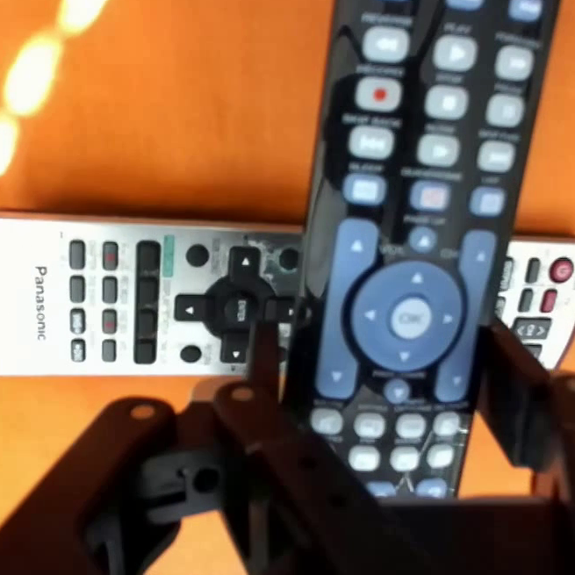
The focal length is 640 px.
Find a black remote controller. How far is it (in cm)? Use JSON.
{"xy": [444, 16], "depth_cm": 13.0}
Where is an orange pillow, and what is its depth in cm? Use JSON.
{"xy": [168, 132], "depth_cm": 19.0}
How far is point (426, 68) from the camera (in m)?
0.13
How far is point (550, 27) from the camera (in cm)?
13.5
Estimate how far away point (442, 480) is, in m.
0.16
